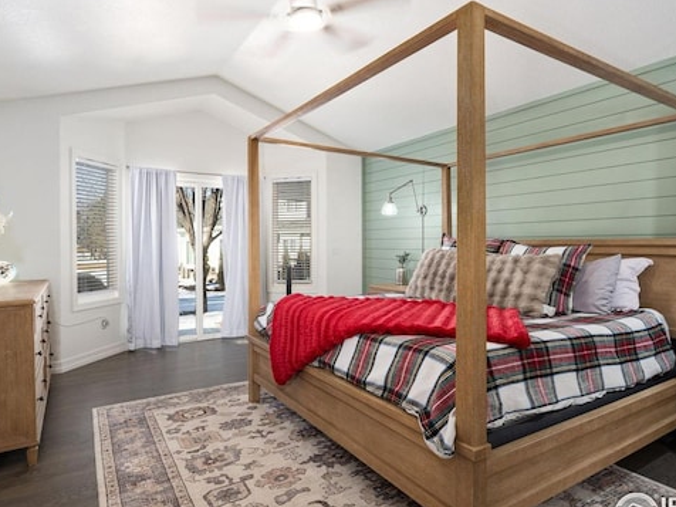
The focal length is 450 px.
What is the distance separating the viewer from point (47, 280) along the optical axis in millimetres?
4084

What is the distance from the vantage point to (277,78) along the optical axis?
4632 mm

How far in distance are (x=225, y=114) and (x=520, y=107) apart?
11.0 ft

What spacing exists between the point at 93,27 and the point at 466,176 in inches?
116

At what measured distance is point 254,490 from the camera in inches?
83.2

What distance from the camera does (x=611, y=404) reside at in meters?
2.14

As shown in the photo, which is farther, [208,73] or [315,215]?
[315,215]

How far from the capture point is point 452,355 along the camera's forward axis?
180cm

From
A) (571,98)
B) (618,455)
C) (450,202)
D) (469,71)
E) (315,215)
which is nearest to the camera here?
(469,71)

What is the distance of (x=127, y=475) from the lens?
2271mm

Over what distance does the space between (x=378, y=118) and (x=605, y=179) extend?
2413 millimetres

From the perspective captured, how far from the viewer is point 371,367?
2.12m

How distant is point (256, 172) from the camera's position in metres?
3.42

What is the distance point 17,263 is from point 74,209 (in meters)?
0.72

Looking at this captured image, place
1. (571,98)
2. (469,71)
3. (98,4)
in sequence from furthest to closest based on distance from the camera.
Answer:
(571,98), (98,4), (469,71)

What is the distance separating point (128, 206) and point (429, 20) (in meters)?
3.77

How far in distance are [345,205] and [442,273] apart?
2.67 m

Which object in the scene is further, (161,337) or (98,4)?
(161,337)

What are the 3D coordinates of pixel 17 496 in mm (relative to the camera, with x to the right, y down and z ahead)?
(-1503, 1140, 2075)

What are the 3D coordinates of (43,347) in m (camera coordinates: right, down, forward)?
(-2.11, 0.67, 3.19)

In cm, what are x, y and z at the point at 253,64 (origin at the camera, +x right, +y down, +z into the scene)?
(-83, -186, 446)

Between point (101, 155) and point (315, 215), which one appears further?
point (315, 215)

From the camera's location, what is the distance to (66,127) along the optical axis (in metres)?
4.36
